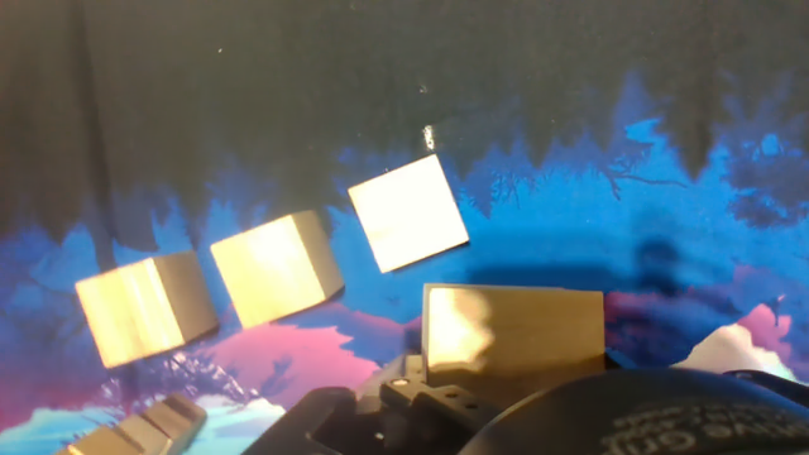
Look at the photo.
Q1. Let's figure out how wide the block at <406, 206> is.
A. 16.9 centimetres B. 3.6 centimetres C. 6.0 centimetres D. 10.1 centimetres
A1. C. 6.0 centimetres

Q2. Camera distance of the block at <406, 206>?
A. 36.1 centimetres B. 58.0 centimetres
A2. A. 36.1 centimetres

